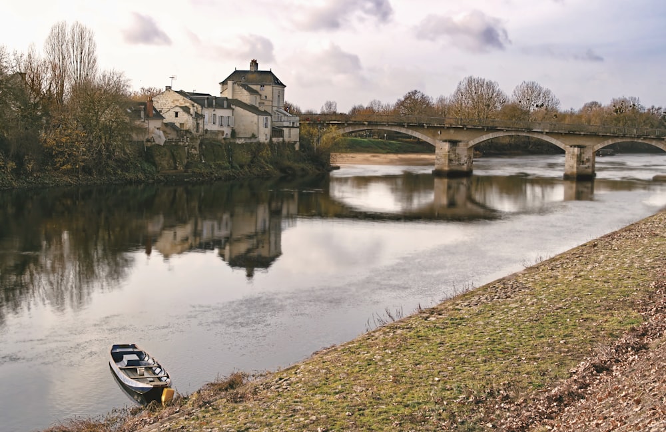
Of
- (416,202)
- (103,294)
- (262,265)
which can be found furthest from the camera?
(416,202)

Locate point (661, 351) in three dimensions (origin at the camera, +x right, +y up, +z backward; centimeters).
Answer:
(585, -242, -1195)

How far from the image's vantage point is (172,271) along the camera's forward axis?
990 inches

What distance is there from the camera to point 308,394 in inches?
475

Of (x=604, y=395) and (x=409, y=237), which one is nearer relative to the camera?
(x=604, y=395)

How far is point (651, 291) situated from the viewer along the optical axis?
56.6ft

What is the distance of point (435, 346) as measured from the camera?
47.3 ft

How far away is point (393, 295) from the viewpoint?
21.6m

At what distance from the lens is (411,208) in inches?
1793

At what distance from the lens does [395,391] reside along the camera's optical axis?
11797 mm

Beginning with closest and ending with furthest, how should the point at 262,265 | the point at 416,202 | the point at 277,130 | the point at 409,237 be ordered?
the point at 262,265, the point at 409,237, the point at 416,202, the point at 277,130

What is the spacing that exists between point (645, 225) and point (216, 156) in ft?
138

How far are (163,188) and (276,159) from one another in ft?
64.1

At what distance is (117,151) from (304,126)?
92.4ft

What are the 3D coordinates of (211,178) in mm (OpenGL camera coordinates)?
(-11197, 3497, -61719)

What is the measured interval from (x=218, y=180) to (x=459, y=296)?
1754 inches

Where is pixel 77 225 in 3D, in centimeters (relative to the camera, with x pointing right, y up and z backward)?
(-1329, -52, -3488)

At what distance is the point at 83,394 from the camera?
13789 millimetres

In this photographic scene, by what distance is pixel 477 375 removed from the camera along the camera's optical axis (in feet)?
40.4

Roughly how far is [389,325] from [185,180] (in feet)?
150

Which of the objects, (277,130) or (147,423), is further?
(277,130)

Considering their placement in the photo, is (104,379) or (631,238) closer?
(104,379)

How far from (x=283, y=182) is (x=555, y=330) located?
4905cm
